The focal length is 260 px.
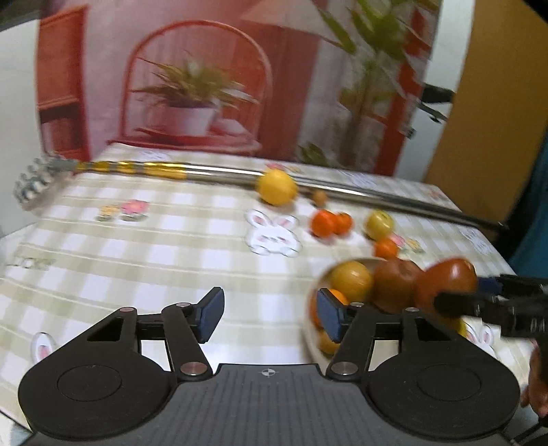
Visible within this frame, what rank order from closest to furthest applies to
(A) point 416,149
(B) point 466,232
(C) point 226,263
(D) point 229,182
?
(C) point 226,263
(D) point 229,182
(B) point 466,232
(A) point 416,149

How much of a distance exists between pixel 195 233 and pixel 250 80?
19.33 inches

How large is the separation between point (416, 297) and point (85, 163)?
570 millimetres

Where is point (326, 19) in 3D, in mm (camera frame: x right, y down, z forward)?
(155, -565, 494)

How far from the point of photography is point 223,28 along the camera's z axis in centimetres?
48.7

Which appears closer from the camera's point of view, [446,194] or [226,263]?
[226,263]

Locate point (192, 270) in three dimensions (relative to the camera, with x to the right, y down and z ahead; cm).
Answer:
(-8.4, 4.5, 27.4)

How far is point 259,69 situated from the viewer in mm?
579

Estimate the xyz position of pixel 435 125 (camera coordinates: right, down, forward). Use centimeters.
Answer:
(76.9, -48.4, 91.3)

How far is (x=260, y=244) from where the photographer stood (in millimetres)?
328

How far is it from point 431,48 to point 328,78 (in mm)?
401

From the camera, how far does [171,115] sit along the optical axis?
62.0 cm

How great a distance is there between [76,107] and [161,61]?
0.973 ft

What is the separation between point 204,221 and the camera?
0.345 metres

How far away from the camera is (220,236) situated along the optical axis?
328 millimetres

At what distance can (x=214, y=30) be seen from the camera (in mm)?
487

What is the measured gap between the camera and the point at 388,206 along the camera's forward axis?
17.84 inches

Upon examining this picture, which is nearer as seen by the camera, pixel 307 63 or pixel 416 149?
pixel 307 63

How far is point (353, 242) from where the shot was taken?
364mm

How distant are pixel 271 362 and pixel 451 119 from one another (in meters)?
0.769

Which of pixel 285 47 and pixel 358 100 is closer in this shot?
pixel 285 47

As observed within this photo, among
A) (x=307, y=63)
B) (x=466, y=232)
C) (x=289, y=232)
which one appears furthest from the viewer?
(x=307, y=63)

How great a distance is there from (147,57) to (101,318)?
633 mm
